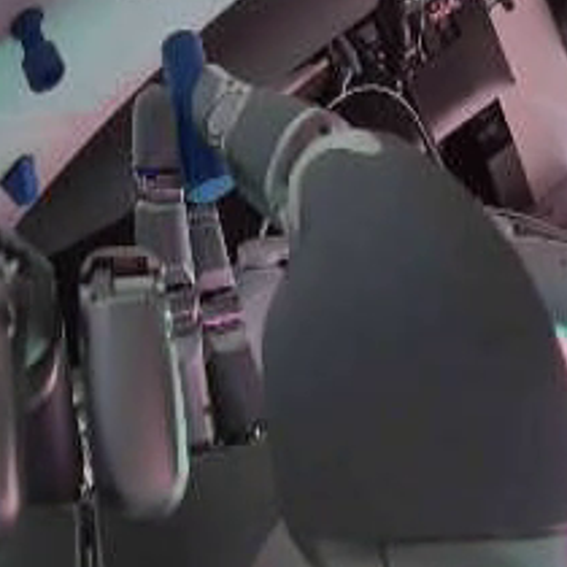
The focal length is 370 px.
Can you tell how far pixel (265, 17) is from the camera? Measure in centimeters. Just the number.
26.9

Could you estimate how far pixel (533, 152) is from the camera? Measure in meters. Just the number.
2.670

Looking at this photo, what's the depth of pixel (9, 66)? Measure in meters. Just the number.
0.100

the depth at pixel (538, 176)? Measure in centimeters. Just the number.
274.7

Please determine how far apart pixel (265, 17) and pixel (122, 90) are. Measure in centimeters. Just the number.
13.7

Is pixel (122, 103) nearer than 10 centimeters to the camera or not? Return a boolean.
false

